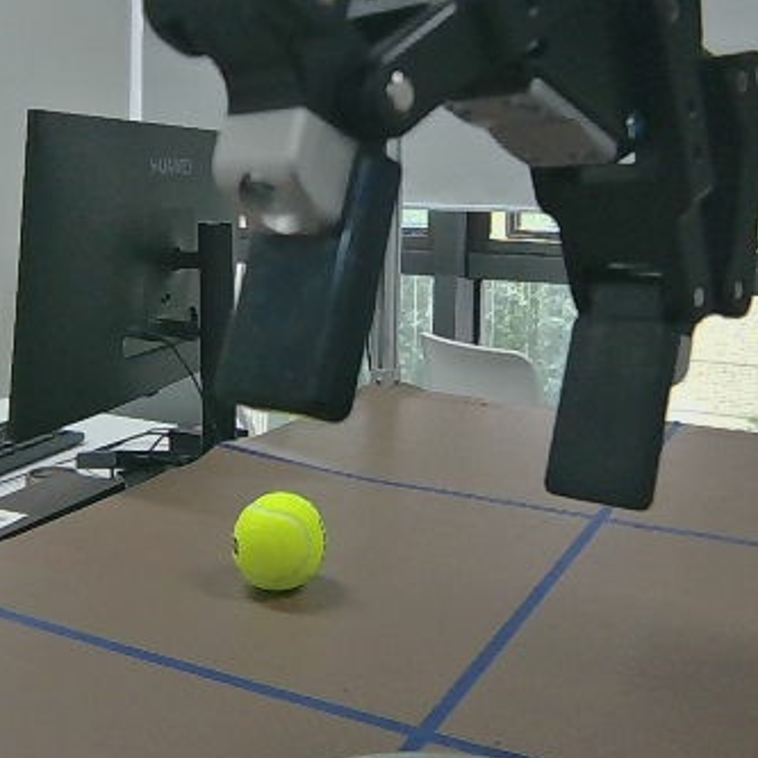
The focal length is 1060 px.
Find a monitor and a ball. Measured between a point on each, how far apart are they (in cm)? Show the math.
Monitor: at (124, 290), depth ~ 114.0 cm
Ball: at (281, 538), depth ~ 72.5 cm
Gap across the image ~ 25.0 cm
Depth gap = 114.0 - 72.5 = 41.5 cm
Straight-line distance = sqrt(gap across the image**2 + depth gap**2) = sqrt(25.0**2 + 41.5**2) = 48.4 cm
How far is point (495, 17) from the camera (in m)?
0.17
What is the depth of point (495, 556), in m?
0.82
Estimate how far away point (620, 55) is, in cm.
21.3
